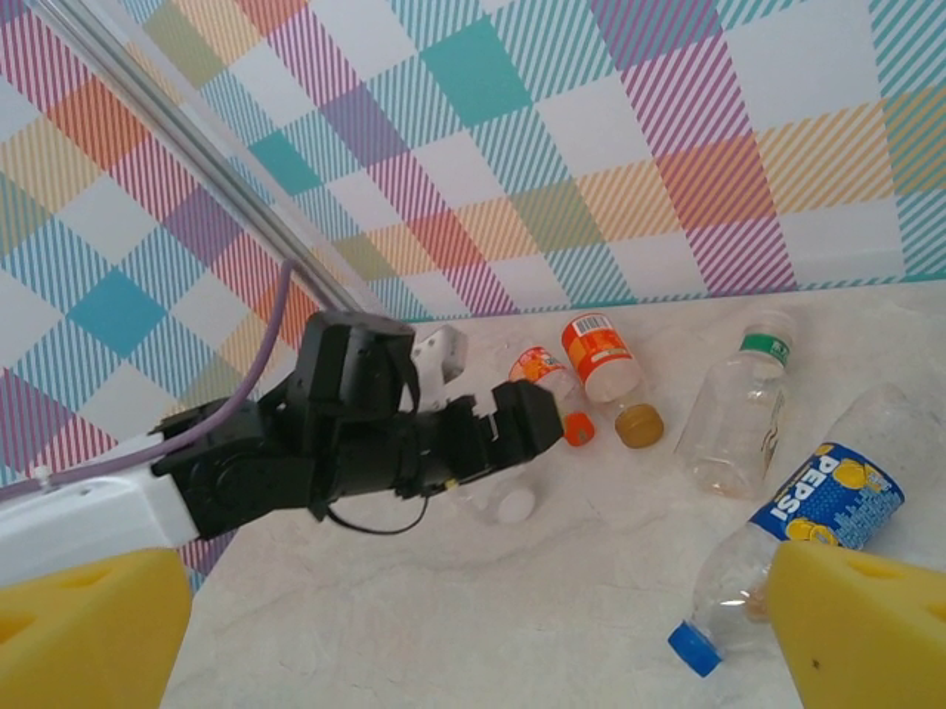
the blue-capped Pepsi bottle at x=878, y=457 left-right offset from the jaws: 25.8 centimetres to the right.
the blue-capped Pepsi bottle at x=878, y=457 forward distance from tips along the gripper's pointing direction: 23.2 centimetres.
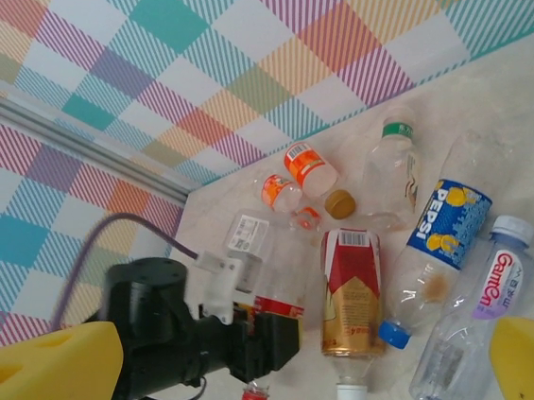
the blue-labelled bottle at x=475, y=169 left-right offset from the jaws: 17.7 centimetres to the right.
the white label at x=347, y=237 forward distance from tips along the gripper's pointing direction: 29.5 centimetres.
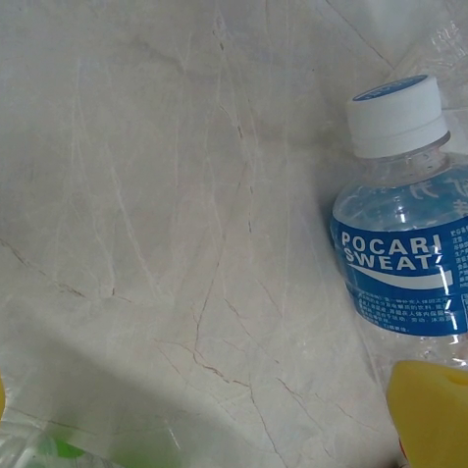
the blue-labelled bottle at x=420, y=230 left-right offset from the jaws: 7.5 centimetres to the right.
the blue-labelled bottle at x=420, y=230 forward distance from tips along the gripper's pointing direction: 4.7 centimetres.
